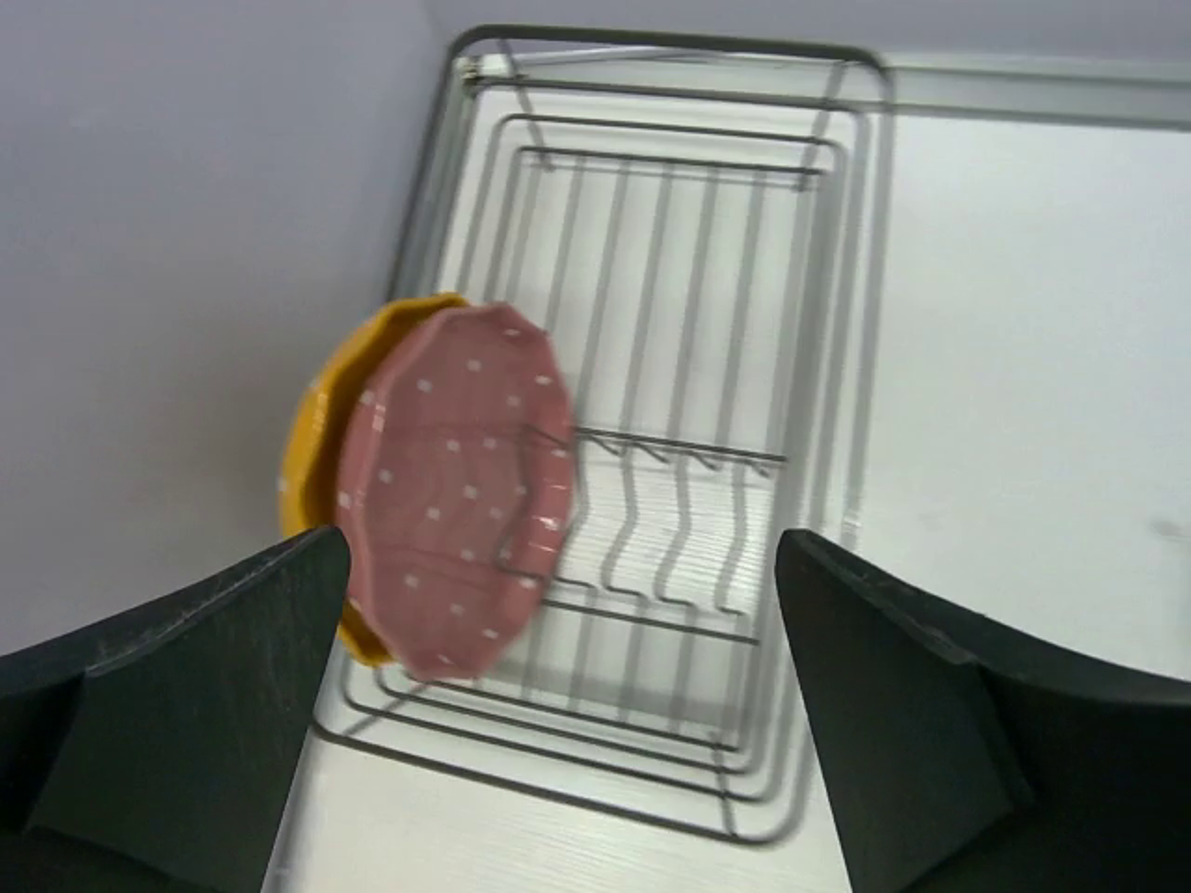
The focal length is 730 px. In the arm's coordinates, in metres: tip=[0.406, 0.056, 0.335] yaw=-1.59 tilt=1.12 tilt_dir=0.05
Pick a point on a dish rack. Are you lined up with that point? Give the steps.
Dish rack: at (689, 231)
Going straight down, the gripper lands at: (647, 601)
Error right in the image ≈ 0.032 m
Error up in the image ≈ 0.247 m
Image right, in the arm's axes = (cos(yaw), sin(yaw)) = (cos(-1.59), sin(-1.59)) = (-0.019, -1.000)
Image up, in the arm's axes = (-sin(yaw), cos(yaw)) = (1.000, -0.019)
Move = error right × image right + error up × image up = 0.032 × (-0.019, -1.000) + 0.247 × (1.000, -0.019) = (0.246, -0.037) m
New position = tip + move = (0.406, 0.056) + (0.246, -0.037) = (0.652, 0.019) m
Distance to move = √(0.246² + (-0.037)²) = 0.249 m
Lined up (within 0.02 m)? 0.249 ≥ 0.02, so no
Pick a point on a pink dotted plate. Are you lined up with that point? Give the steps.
Pink dotted plate: at (456, 464)
Going straight down, the gripper lands at: (647, 601)
Error right in the image ≈ -0.090 m
Error up in the image ≈ 0.065 m
Image right, in the arm's axes = (cos(yaw), sin(yaw)) = (cos(-1.59), sin(-1.59)) = (-0.019, -1.000)
Image up, in the arm's axes = (-sin(yaw), cos(yaw)) = (1.000, -0.019)
Move = error right × image right + error up × image up = -0.090 × (-0.019, -1.000) + 0.065 × (1.000, -0.019) = (0.067, 0.089) m
New position = tip + move = (0.406, 0.056) + (0.067, 0.089) = (0.473, 0.145) m
Distance to move = √(0.067² + 0.089²) = 0.111 m
Lined up (within 0.02 m)? 0.111 ≥ 0.02, so no
